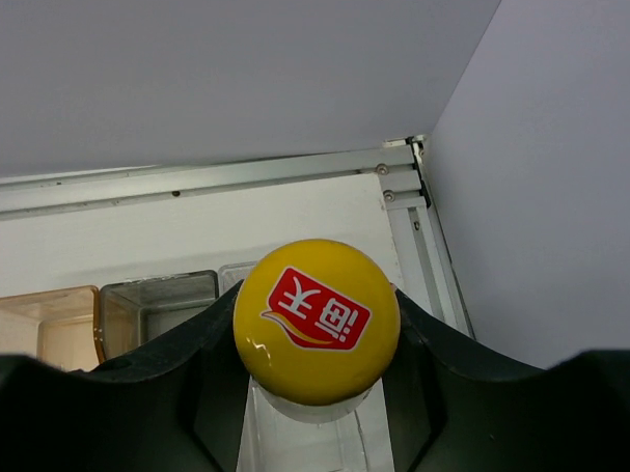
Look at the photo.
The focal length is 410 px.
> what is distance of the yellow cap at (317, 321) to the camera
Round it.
9 cm.
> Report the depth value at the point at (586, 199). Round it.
23 cm.
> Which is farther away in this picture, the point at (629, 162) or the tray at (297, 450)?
The tray at (297, 450).
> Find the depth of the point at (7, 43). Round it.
24 cm.
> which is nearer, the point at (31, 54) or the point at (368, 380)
The point at (368, 380).
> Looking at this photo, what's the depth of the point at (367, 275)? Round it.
9 cm.
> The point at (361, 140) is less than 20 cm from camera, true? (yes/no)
No.
